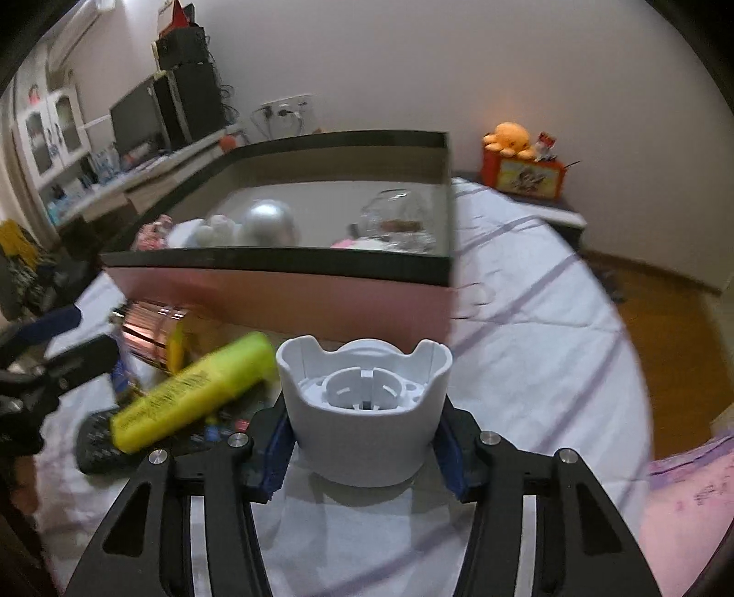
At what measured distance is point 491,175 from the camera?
0.915m

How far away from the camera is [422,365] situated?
9.0cm

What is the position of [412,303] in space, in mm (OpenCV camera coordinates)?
(22, -5, 121)

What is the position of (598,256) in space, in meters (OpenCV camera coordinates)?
(1.356, -0.334, 1.172)

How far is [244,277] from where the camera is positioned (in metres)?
0.135

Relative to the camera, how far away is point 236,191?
1.070 feet

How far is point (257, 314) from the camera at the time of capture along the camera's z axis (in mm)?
156

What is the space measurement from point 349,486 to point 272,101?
1.407 metres

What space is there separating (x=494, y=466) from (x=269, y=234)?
164mm

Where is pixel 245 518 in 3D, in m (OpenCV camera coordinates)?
(-0.026, 0.046, 0.047)

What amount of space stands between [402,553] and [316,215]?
0.255m

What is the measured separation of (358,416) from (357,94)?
4.157 ft

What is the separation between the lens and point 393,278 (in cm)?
11.3

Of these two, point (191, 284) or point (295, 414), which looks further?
point (191, 284)

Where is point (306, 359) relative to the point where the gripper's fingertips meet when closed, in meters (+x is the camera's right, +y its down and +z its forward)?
(-0.020, -0.022, -0.036)

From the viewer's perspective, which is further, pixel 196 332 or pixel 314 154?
pixel 314 154

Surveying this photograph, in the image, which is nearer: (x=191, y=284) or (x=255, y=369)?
(x=255, y=369)

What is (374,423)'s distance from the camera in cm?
7.3

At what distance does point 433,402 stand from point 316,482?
0.065 metres

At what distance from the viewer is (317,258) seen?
0.384 feet

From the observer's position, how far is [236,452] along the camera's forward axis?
2.58 inches

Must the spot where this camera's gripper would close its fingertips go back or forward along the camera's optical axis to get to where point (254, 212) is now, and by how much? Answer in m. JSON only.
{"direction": "forward", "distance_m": 0.038}

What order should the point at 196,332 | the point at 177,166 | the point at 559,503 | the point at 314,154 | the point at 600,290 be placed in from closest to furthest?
the point at 559,503
the point at 196,332
the point at 600,290
the point at 314,154
the point at 177,166

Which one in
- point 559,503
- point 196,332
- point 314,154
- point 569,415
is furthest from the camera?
point 314,154

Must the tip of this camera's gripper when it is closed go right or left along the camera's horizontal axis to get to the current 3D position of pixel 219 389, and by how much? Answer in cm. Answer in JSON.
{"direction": "left", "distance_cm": 6.6}

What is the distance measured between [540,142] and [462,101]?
0.379 meters

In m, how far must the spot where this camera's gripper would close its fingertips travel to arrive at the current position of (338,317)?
0.039
